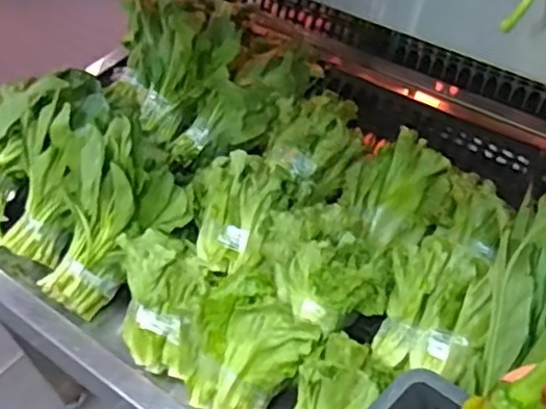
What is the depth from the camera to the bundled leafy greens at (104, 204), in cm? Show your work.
Edges: (165, 154), (37, 286)
Real span across the line of sight ≈ 24.5 cm
Apparent span = √((165 − 37)² + (286 − 154)²) = 184 px
Focal length ≈ 670 px
Distance = focal length × real span ÷ apparent span = 670 × 24.5 ÷ 184 = 89.2 cm
